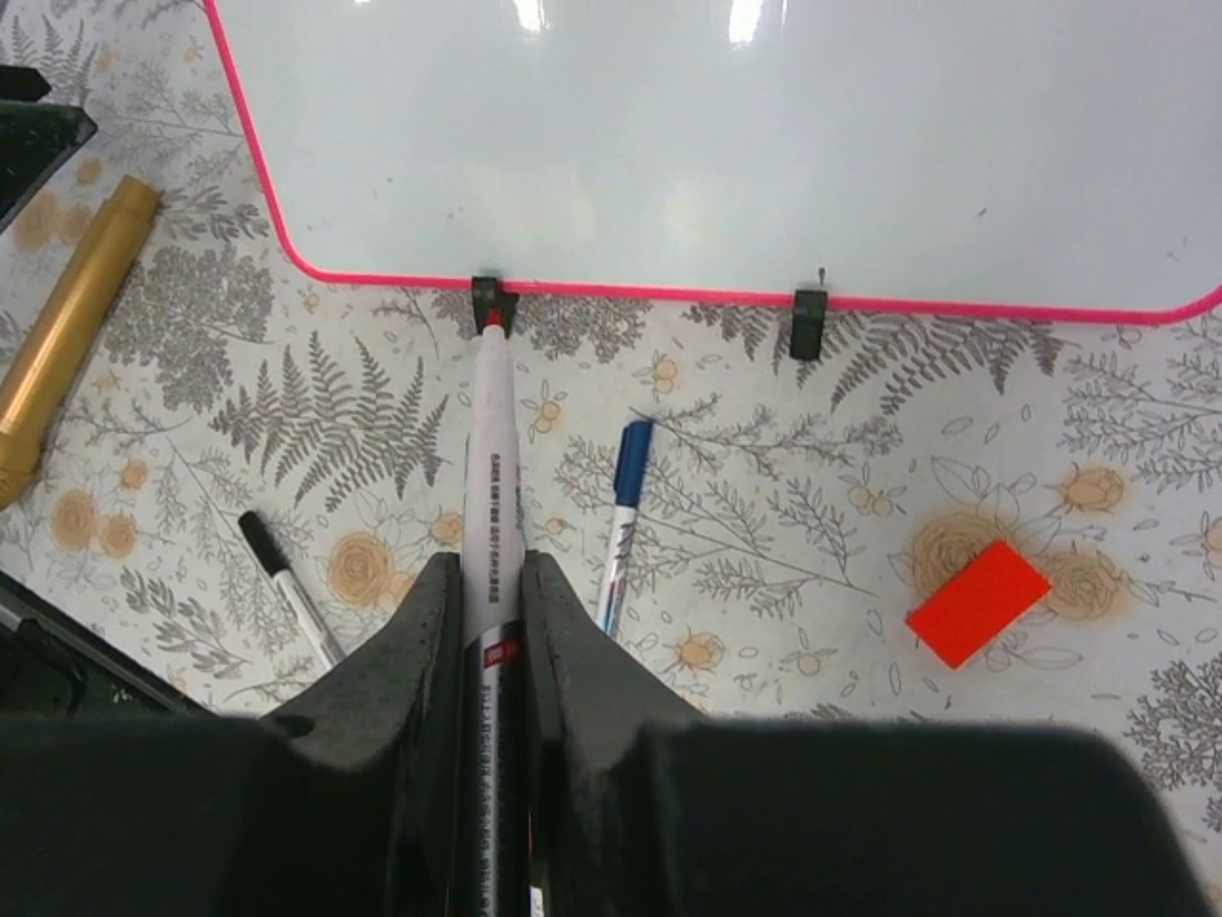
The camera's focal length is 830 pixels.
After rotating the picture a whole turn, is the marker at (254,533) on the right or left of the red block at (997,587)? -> left
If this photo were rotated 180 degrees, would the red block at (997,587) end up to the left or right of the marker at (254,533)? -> left
